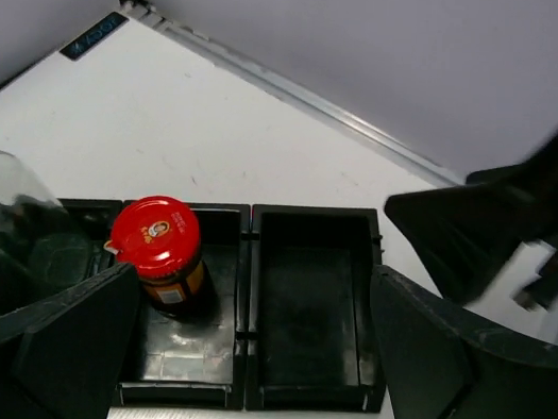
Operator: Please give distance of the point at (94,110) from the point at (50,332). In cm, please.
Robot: 50.8 cm
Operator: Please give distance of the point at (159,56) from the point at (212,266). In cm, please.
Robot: 32.3 cm
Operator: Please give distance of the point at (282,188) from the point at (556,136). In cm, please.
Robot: 35.2 cm
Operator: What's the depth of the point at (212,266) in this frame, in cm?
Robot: 44.2 cm
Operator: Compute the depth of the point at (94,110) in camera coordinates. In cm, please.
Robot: 53.4 cm
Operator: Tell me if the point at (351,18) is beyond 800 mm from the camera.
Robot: No
